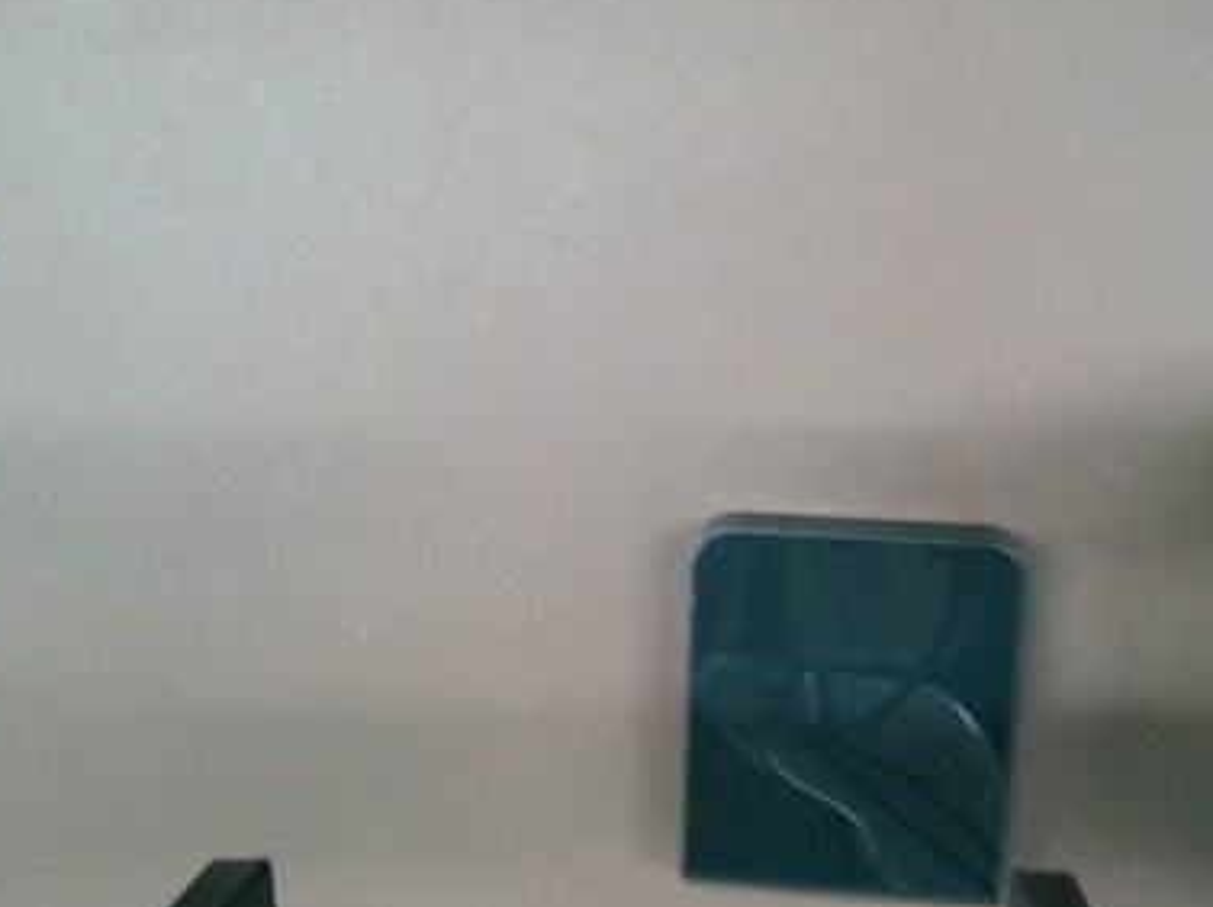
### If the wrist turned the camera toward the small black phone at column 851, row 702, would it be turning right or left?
right

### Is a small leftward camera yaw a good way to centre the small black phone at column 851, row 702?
no

